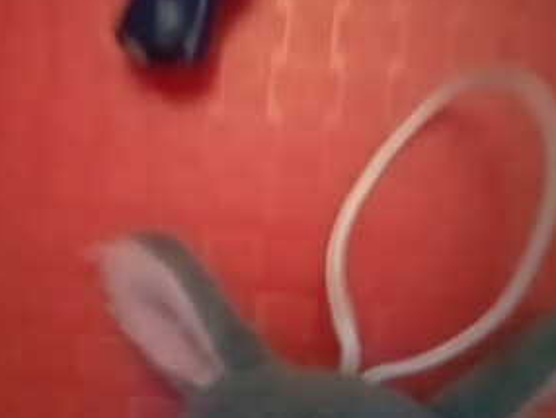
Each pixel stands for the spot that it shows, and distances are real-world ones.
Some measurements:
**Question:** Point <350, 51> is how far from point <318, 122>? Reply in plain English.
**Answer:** The estimated distance from point <350, 51> to point <318, 122> is 12 mm.

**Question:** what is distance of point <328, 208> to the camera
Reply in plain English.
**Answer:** The range from the camera to point <328, 208> is 96 mm.

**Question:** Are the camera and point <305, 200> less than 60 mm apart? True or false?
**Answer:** false

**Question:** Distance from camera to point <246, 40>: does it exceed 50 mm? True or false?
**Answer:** true

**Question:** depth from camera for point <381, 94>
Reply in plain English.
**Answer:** The range from the camera to point <381, 94> is 98 mm.

